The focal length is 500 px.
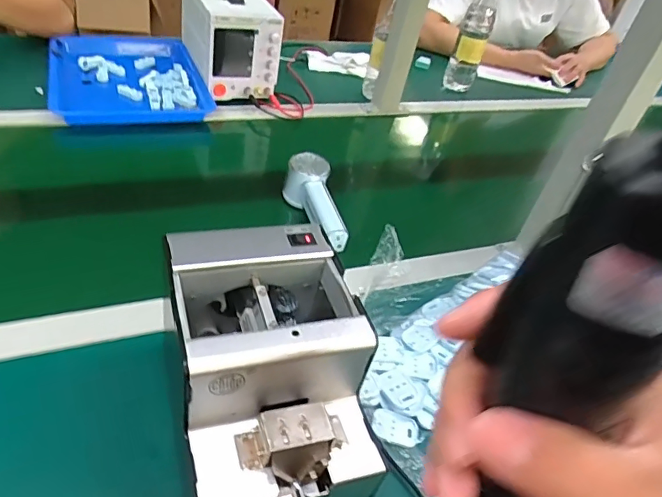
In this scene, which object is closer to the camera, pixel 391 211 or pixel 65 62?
pixel 65 62

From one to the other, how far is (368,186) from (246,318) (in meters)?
0.810

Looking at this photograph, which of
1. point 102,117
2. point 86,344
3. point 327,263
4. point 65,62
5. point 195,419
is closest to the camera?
point 195,419

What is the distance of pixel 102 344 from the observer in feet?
1.571

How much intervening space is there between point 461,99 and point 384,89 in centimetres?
33.5

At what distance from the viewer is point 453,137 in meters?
1.242

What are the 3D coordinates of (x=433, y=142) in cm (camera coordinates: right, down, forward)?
(25.4, -26.7, 128.3)

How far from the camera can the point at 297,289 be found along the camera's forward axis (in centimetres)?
40.0

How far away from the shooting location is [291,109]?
936 millimetres

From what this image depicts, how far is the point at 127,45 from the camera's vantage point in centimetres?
104.8

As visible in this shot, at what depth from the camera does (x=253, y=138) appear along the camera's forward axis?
1000 millimetres

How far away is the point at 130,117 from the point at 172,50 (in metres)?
0.328

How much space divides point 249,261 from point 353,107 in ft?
2.389

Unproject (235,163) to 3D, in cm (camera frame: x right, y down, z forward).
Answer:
(-19.8, -17.5, 101.8)

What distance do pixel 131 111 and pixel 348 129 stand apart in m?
0.470

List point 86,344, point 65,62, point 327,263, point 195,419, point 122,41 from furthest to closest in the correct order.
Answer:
1. point 122,41
2. point 65,62
3. point 86,344
4. point 327,263
5. point 195,419

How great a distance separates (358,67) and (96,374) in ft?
3.141

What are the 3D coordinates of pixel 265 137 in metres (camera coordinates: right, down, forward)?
(-0.133, -0.224, 1.006)

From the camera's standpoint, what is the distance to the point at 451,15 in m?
1.448

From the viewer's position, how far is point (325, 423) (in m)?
0.320

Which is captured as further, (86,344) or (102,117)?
(102,117)

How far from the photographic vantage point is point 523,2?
1.642 m

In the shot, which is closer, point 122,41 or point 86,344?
point 86,344
